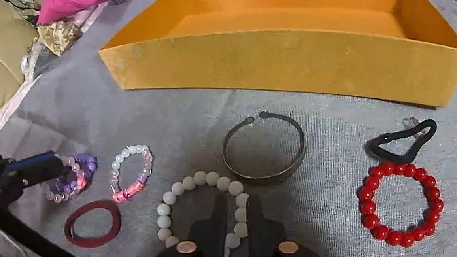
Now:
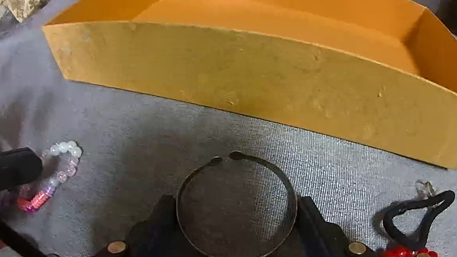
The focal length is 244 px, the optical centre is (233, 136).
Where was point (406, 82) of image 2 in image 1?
[362, 40]
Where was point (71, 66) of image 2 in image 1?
[126, 78]
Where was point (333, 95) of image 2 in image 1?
[315, 61]
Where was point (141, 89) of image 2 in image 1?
[184, 85]
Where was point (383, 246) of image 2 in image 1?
[375, 165]
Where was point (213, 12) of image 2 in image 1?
[229, 20]
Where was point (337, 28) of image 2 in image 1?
[331, 14]
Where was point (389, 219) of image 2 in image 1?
[377, 146]
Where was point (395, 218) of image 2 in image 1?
[382, 145]
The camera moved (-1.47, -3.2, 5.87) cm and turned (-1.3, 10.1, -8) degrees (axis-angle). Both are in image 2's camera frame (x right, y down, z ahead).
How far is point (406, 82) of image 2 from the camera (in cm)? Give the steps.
Same point in image 1: (362, 40)
Lens distortion: too large to triangulate
Estimated depth ~ 9.8 cm
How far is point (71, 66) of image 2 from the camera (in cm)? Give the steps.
Same point in image 1: (126, 78)
Lens distortion: too large to triangulate
Estimated depth ~ 17.4 cm
